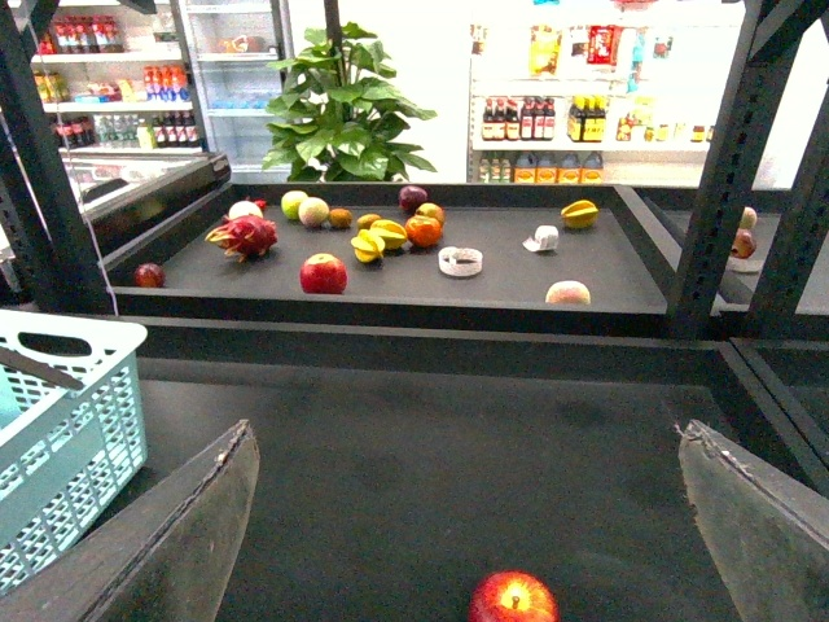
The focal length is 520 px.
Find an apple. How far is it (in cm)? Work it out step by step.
Pixel: (324, 275)
Endpoints: (299, 273), (346, 273)
Size in the image = 346 − 299 = 47 px
Actual size ≈ 9.3 cm
Depth = focal length × actual size ÷ size in the image = 520 × 9.3 ÷ 47 = 102.9 cm
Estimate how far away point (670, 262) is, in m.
1.043
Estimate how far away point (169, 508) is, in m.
0.074
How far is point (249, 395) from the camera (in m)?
0.799
